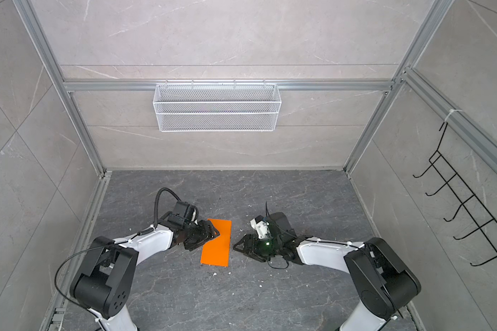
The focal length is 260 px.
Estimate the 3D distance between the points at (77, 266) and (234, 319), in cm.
59.1
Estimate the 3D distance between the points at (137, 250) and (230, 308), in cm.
45.5
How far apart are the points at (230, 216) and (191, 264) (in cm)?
25.8
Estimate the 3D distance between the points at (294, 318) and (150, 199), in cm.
71.3
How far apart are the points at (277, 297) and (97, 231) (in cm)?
71.8
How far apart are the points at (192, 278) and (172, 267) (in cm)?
8.2
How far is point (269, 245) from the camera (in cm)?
80.6
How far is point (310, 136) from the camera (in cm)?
112.9
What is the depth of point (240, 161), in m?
1.243
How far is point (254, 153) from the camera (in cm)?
121.4
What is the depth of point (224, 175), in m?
1.211
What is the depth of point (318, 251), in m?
0.619
